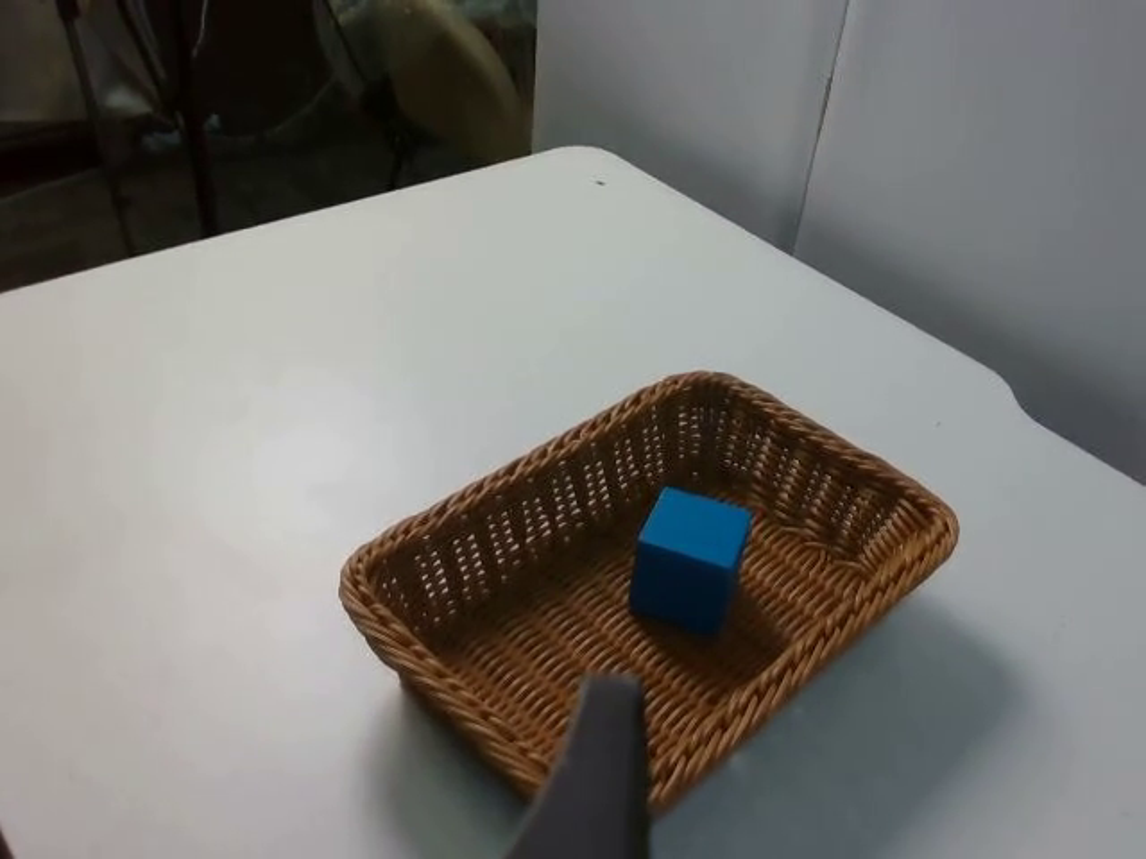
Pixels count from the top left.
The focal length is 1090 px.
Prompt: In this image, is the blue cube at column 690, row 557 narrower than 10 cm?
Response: Yes.

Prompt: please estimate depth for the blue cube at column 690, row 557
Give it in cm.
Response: 55.8 cm, roughly.

